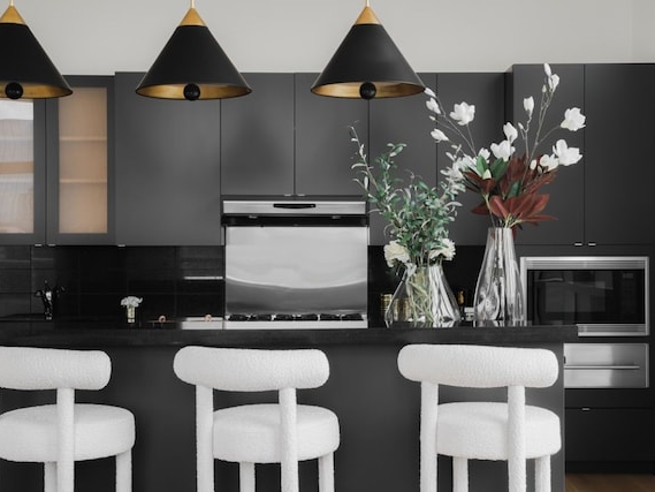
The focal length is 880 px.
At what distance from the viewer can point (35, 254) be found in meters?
5.64

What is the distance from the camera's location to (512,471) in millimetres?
2566

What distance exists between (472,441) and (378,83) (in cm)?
144

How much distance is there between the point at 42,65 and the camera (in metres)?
3.24

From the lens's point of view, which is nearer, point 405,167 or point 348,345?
point 348,345

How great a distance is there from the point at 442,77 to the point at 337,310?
60.3 inches

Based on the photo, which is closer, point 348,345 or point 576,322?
point 348,345

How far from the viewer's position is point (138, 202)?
17.0 feet

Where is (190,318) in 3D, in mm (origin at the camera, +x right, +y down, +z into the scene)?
(-865, 458, 5566)

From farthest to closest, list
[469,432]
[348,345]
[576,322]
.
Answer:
[576,322], [348,345], [469,432]

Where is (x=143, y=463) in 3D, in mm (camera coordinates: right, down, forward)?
(-653, 772, 3129)

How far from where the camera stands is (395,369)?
3122 mm

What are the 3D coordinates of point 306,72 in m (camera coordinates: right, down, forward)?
(-0.13, -1.10, 5.57)

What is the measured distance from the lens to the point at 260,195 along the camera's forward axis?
5.20 m

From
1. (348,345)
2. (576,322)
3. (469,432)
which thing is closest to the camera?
(469,432)

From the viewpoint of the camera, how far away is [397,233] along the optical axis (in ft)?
10.6

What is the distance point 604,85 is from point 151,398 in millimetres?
3209

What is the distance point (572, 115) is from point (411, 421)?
121 cm

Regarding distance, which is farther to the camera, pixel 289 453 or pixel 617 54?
pixel 617 54

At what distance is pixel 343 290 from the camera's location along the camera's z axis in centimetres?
538

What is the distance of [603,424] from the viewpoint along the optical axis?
16.2 ft

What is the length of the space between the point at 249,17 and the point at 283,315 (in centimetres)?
189

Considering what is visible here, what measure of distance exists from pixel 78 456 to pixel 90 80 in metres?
3.08
